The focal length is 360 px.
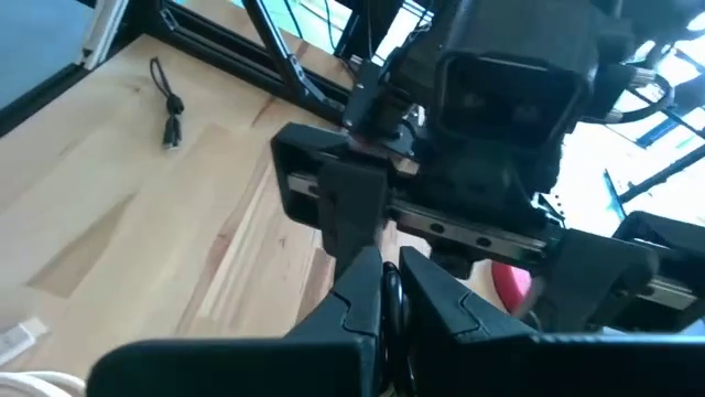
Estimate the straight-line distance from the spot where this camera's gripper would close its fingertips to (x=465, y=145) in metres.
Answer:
0.066

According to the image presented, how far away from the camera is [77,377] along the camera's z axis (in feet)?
0.856

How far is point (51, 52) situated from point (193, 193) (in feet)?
0.804

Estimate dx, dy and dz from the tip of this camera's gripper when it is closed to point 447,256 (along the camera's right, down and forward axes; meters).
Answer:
(0.032, 0.009, 0.063)

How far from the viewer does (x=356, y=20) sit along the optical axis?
0.872 m

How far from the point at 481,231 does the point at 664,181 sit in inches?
148.81

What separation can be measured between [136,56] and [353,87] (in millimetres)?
316

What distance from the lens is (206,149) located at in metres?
0.430

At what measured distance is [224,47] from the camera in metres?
0.538

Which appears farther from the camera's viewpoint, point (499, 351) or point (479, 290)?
point (479, 290)

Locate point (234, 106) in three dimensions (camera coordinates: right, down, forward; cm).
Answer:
(-17.3, -12.7, 49.0)

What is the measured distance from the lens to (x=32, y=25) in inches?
16.67

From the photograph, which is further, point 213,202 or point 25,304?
point 213,202

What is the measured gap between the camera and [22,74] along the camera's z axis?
38.2 centimetres

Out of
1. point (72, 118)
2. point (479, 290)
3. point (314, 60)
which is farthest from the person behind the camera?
point (314, 60)

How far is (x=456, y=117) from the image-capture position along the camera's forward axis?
14.2 cm

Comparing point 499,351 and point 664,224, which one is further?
point 664,224

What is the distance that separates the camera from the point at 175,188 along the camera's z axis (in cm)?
38.3

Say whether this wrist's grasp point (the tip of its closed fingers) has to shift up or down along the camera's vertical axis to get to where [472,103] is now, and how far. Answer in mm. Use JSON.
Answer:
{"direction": "up", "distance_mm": 55}

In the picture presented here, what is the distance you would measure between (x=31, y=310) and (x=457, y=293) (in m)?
0.342

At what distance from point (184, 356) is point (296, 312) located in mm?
344

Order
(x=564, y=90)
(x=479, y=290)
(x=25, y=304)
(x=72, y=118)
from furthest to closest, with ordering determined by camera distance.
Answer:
(x=479, y=290), (x=72, y=118), (x=25, y=304), (x=564, y=90)

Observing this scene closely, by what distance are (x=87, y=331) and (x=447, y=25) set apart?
1.543 ft

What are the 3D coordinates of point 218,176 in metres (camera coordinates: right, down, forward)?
(-0.164, -0.026, 0.414)

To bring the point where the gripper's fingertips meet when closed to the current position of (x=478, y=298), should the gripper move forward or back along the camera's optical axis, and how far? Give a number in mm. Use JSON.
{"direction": "back", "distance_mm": 37}

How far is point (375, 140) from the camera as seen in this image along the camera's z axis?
1.851 feet

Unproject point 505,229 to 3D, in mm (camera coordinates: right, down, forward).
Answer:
(62, 13, 153)
